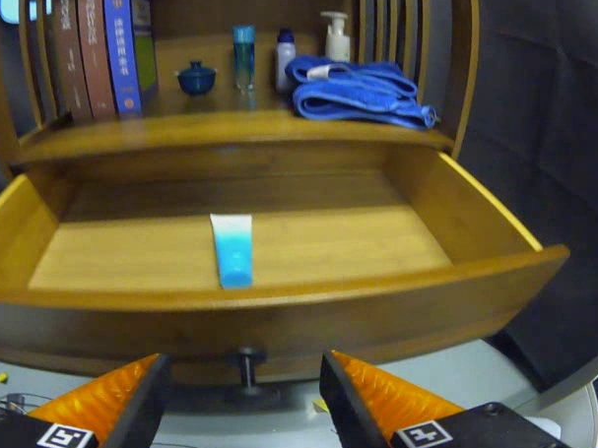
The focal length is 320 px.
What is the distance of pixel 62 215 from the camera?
366 mm

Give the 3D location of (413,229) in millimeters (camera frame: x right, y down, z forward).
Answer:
(153, 8, 411)

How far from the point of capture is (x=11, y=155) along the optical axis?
0.259 metres

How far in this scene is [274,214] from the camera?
16.42 inches

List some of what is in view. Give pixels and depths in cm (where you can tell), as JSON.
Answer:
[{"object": "countertop", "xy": [221, 128], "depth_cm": 35.5}, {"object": "slim teal bottle", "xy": [243, 56], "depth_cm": 48.1}, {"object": "blue-and-white tube", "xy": [232, 249], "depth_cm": 34.6}, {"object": "small blue lidded cup", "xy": [197, 78], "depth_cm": 47.3}, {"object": "white pump bottle", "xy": [337, 36], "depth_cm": 48.8}, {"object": "small white bottle", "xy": [285, 58]}]

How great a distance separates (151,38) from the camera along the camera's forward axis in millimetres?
479

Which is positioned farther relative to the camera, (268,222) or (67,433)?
(268,222)

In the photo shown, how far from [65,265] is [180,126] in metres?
0.242

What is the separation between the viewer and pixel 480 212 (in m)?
0.305

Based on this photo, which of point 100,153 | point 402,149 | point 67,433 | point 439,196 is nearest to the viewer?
point 67,433

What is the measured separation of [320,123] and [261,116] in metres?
0.080

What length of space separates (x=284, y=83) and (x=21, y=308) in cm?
54.2

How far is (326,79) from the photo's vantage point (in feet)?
1.205

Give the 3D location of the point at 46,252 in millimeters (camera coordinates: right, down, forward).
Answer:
(-314, 40, 314)

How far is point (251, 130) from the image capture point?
35.1cm

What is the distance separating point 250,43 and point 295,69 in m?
0.165

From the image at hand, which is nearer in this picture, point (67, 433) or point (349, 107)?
point (67, 433)

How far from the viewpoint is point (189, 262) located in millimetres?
339
